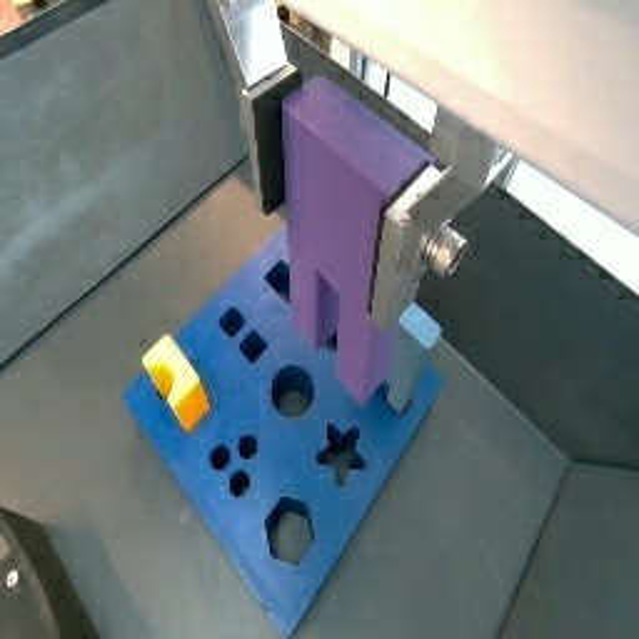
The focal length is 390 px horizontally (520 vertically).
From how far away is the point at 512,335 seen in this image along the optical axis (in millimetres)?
410

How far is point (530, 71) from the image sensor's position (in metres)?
0.063

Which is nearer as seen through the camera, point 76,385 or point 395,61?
point 395,61

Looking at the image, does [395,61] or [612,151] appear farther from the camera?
[395,61]

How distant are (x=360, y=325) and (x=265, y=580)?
0.237 m

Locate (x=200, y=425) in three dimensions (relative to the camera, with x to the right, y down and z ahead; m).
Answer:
(-0.106, 0.076, 0.371)

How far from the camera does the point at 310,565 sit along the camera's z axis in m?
0.326

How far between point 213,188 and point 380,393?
33.4 cm

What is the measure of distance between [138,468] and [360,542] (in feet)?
0.768

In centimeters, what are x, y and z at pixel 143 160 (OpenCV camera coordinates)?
(-22.1, -15.6, 50.7)

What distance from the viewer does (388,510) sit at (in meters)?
0.392

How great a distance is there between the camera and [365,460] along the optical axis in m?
0.361

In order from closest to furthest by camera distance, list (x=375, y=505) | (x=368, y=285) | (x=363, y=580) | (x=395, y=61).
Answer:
(x=395, y=61) → (x=368, y=285) → (x=363, y=580) → (x=375, y=505)

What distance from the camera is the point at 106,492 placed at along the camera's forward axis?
393 millimetres

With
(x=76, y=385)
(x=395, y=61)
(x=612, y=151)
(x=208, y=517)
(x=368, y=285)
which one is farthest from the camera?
(x=76, y=385)

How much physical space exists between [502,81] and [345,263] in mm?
82

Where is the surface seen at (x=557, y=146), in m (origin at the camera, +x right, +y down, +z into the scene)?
(0.041, -0.022, 0.064)

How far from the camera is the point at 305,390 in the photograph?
425 millimetres

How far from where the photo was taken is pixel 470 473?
1.339ft

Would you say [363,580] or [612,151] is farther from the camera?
[363,580]

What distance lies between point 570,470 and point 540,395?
0.208 ft

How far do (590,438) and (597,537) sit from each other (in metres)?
0.075

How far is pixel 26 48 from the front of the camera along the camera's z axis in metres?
0.440
